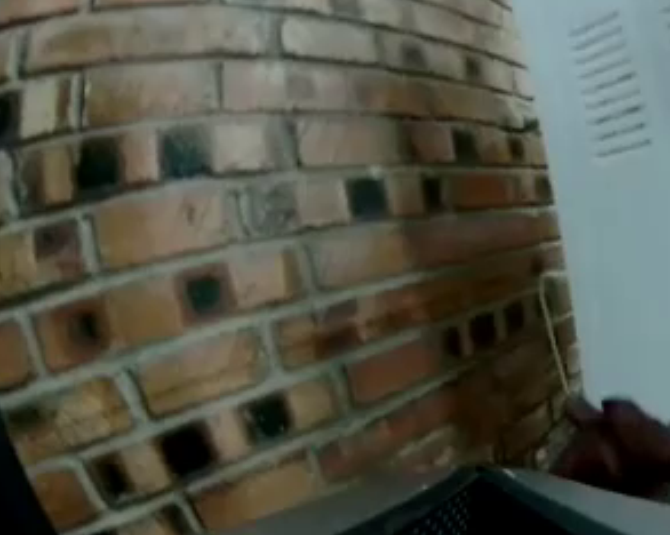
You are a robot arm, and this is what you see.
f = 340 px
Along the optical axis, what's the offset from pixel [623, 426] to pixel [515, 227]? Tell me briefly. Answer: 335 millimetres more distance.
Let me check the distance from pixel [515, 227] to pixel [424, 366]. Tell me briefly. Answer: About 247 millimetres.
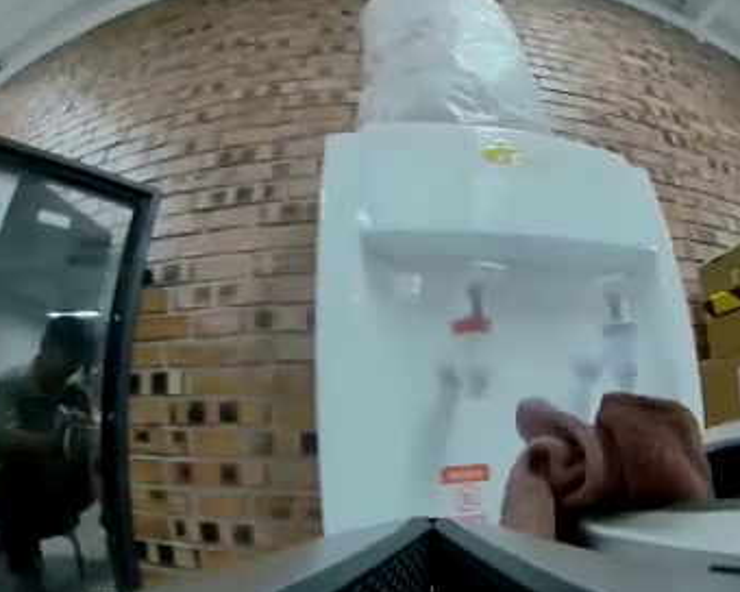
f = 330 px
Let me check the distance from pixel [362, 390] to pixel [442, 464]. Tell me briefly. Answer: About 77 millimetres.
